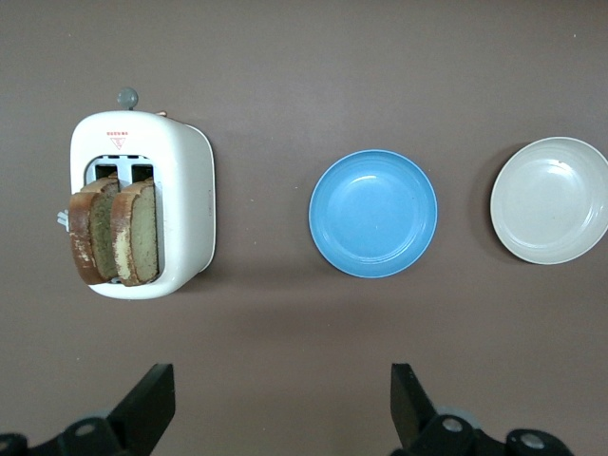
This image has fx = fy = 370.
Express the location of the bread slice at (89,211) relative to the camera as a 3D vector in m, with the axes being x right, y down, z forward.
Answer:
(-0.214, -0.020, 0.359)
